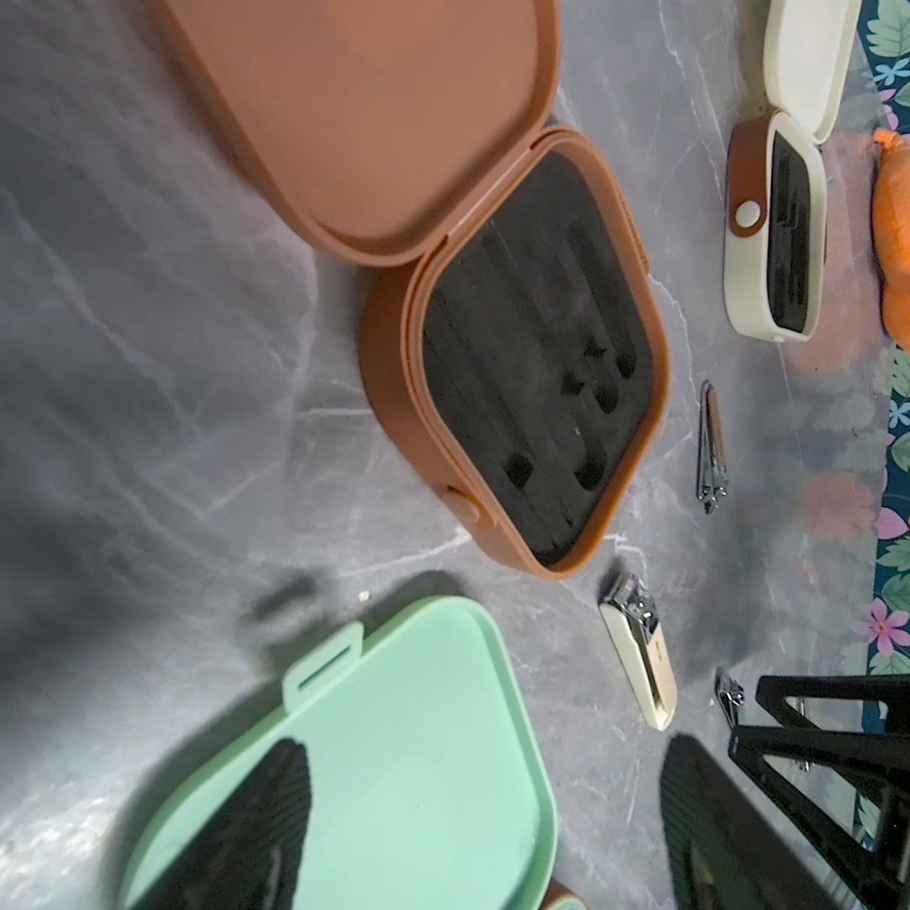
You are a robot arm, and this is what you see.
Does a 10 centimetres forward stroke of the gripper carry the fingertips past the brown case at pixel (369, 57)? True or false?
true
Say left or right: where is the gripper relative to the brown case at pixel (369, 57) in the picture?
right
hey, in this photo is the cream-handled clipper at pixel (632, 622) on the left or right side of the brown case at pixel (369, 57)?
right
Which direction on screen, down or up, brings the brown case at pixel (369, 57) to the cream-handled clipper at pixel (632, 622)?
down
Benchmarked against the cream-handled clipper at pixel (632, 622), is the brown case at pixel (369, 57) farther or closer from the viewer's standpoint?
closer
